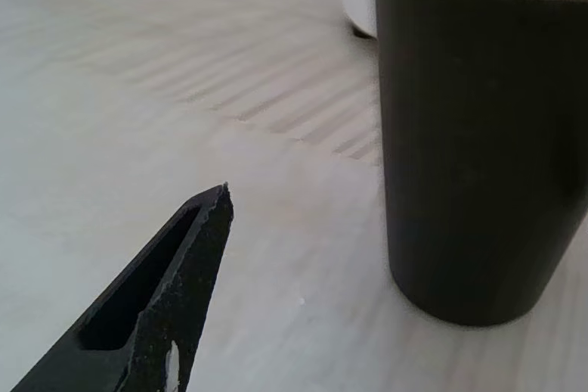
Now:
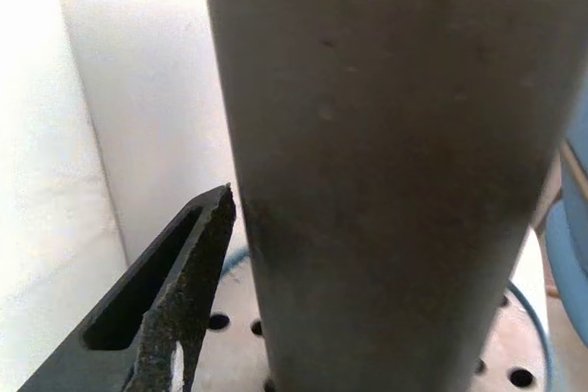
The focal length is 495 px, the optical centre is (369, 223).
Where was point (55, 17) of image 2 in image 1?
out of view
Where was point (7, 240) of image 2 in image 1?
out of view
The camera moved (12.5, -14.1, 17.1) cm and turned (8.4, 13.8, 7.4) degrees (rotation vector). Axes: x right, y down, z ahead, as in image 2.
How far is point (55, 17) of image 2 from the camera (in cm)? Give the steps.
In image 1: out of view, so can't triangulate
Depth by eye: about 10.0 cm
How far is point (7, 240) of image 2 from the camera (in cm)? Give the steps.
In image 1: out of view, so can't triangulate
Depth by eye: about 11.3 cm
